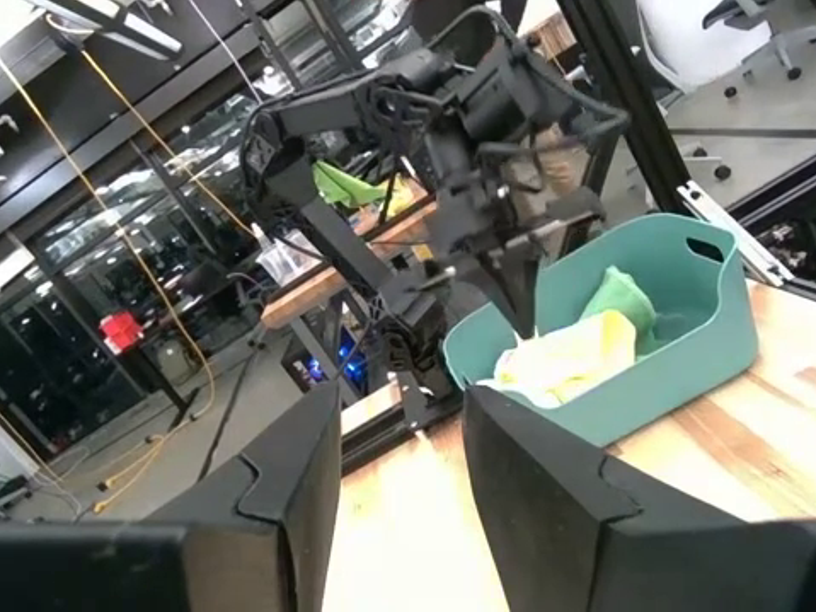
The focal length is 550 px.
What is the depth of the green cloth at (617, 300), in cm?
55.0
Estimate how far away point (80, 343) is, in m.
4.73
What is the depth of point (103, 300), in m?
4.67
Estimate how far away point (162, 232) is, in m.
4.57
